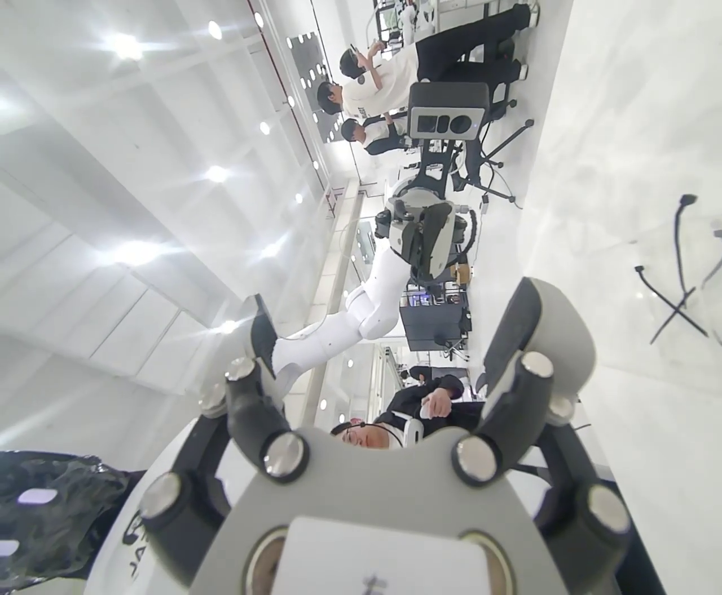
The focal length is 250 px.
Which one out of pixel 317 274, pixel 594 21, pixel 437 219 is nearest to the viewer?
pixel 437 219

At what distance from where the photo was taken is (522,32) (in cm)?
188.5

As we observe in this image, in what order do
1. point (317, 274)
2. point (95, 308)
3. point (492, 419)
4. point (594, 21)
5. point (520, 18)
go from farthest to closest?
point (317, 274)
point (95, 308)
point (520, 18)
point (594, 21)
point (492, 419)

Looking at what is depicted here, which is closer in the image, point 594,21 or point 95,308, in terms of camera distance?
point 594,21

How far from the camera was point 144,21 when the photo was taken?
3112mm

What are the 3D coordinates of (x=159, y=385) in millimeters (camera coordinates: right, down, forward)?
(-2973, 1423, 3348)

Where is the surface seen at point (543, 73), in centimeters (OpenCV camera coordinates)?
(104.1, -132.8, 162.9)

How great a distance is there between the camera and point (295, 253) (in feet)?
16.815

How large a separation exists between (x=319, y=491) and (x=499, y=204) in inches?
121.89

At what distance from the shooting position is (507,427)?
0.202 feet

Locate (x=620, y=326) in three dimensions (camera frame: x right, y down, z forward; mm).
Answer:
(216, 44, 229)

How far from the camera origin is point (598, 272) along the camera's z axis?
25.1 cm

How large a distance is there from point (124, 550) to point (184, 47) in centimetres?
540.9

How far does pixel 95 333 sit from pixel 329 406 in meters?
3.310

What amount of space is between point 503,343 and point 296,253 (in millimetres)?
5390

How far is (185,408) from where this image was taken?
3573 millimetres

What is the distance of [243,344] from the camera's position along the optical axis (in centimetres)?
8.9

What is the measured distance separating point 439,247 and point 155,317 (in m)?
4.480

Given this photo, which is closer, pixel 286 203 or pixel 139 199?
pixel 139 199

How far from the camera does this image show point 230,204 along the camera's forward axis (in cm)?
401.5

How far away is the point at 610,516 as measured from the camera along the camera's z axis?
0.173 feet

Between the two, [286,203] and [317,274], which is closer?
[286,203]

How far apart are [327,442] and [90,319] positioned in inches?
173.33
